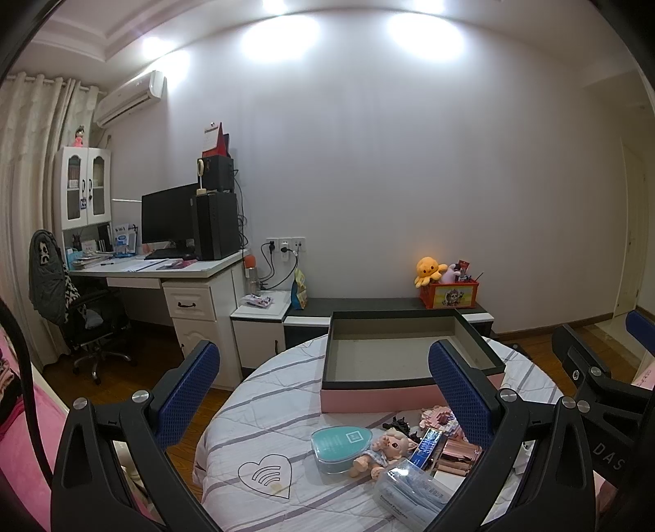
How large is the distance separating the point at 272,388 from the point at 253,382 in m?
0.04

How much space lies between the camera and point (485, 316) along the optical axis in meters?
1.16

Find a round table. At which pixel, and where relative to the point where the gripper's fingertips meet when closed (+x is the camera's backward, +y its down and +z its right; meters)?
[262,393], offset (-0.217, 0.155, -0.092)

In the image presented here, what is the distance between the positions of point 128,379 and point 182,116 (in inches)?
73.85

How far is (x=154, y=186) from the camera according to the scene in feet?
5.01

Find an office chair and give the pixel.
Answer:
[74, 311]

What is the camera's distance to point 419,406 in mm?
297

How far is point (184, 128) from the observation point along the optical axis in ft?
4.59

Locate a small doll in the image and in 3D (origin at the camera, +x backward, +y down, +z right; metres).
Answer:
(385, 448), at (-0.217, 0.193, 0.068)

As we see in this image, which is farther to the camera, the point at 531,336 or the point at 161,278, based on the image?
the point at 531,336

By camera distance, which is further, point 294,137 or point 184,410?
point 294,137

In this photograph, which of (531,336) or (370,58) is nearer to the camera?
(370,58)

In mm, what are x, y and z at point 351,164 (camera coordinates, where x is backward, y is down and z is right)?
(-1371, -611, 169)

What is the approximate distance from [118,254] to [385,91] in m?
2.30

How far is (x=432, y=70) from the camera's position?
1142 millimetres

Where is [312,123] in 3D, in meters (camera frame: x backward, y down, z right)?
(-1.329, -0.874, -0.061)

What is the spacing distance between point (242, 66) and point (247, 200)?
1.00 metres

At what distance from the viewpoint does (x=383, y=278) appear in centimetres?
151.6

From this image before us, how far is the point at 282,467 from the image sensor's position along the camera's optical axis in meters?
0.22

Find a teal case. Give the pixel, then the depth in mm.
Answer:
[340,444], 224 mm

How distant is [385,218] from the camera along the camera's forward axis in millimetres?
1427
